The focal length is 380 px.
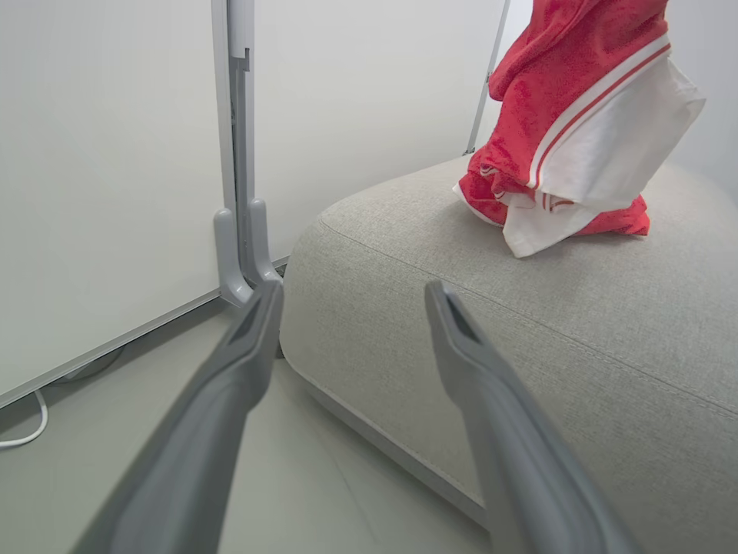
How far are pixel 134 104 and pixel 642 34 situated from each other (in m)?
0.555

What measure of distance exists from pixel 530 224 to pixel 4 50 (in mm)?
560

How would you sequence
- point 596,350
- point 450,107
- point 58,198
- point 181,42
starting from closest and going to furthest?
point 596,350
point 58,198
point 181,42
point 450,107

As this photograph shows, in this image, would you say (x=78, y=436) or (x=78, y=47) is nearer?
(x=78, y=47)

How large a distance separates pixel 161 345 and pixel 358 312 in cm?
47.7

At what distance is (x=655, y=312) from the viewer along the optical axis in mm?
321

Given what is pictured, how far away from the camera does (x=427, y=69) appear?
0.997 m

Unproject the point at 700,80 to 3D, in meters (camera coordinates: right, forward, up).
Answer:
(0.901, 0.967, 0.533)

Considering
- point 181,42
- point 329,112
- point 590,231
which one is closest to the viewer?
point 590,231

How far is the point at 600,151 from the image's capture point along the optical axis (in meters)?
0.301

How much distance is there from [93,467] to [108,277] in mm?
261

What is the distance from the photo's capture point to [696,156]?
1.042 metres

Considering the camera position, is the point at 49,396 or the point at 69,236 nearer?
the point at 69,236

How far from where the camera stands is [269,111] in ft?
2.164

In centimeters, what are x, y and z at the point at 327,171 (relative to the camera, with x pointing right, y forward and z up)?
(-9.4, 85.6, 24.3)

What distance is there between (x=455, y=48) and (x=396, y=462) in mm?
1093

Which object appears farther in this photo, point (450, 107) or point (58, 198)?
point (450, 107)

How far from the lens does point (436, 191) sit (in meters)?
0.509

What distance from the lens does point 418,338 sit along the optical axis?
1.237ft

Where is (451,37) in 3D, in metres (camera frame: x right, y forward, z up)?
(0.233, 1.026, 0.675)

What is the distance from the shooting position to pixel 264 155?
694 mm

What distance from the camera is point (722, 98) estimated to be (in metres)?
0.957

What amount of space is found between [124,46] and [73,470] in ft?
1.816
